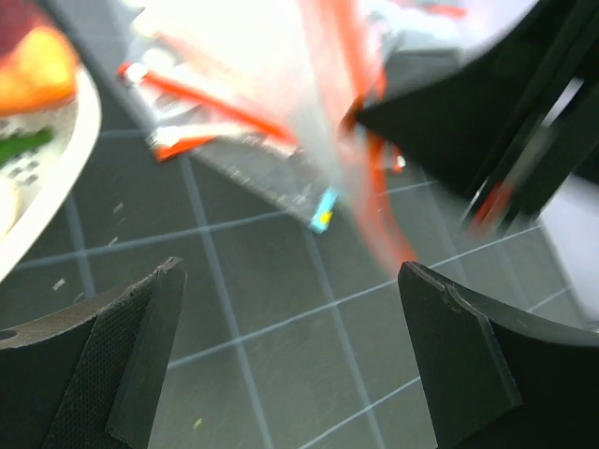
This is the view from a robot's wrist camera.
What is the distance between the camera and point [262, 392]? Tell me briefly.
Approximately 32.4 cm.

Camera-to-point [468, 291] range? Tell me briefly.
10.8 cm, roughly.

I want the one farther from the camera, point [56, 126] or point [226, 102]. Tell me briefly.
Point [226, 102] is the farther one.

